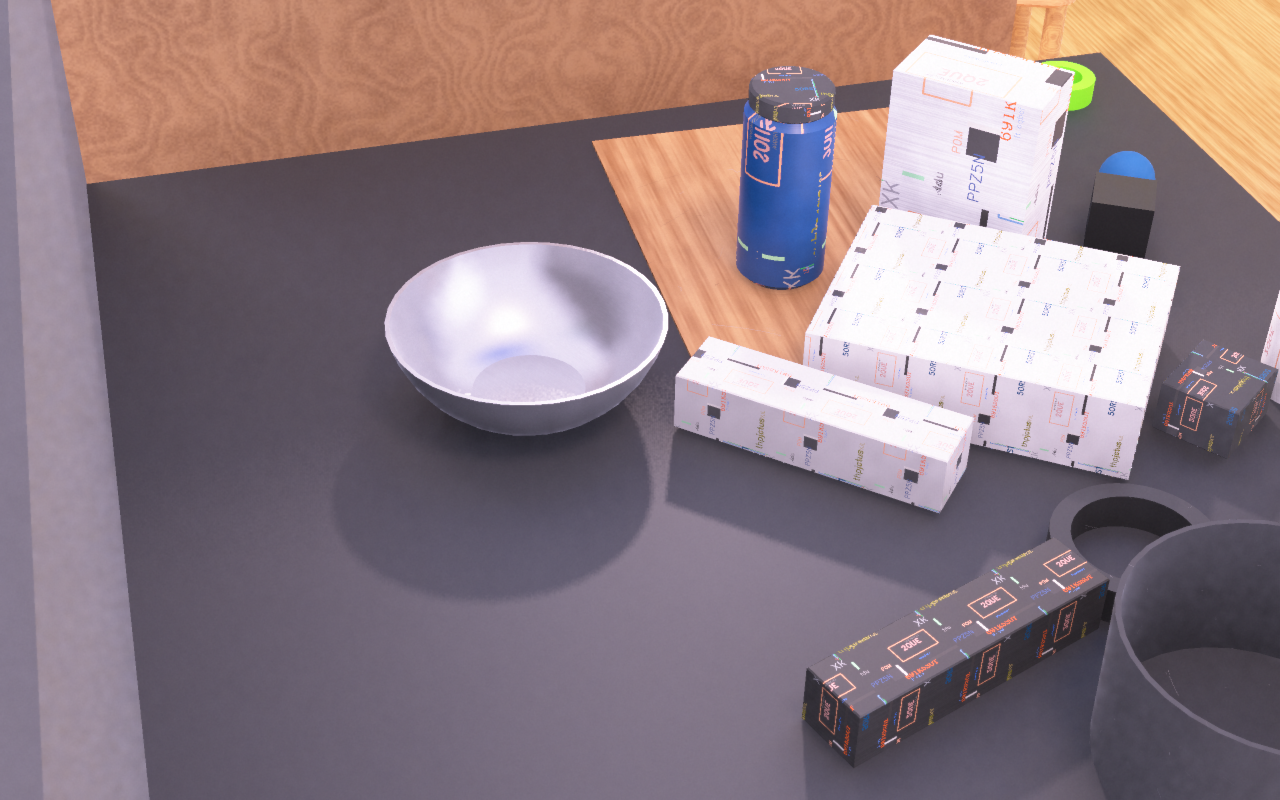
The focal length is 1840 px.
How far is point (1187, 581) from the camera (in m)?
1.00
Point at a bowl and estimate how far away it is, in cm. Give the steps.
Pixel: (526, 335)
Edges: (386, 339), (664, 339)
Size in pixels = 664 - 386 = 278 px
True size: about 17.9 cm
Distance = focal length * true size / size in pixels = 1840 * 17.9 / 278 = 118.5 cm
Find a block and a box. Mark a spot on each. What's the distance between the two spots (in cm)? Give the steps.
Block: pixel (1120, 214), depth: about 133.5 cm
Box: pixel (1000, 333), depth: about 117.4 cm
Gap in the image plane: about 15.0 cm
Depth gap = 133.5 - 117.4 = 16.1 cm
Total distance = sqrt(gap in the image plane^2 + depth gap^2) = sqrt(15.0^2 + 16.1^2) = 22.0 cm
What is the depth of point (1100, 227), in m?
1.34
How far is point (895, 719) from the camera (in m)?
0.96
